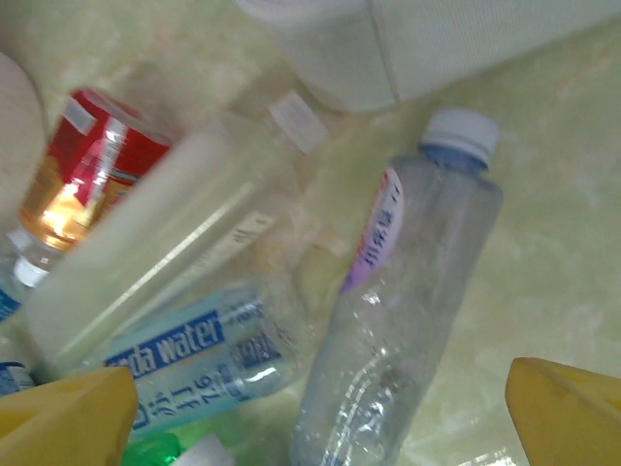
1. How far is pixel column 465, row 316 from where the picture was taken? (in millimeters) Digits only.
195
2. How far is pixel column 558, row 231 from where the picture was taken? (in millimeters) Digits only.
184
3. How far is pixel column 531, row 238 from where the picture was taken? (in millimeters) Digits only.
188
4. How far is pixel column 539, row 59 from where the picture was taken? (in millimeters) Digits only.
192
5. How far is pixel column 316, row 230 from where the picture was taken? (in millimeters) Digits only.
225
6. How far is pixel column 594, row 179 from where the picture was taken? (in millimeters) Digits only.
181
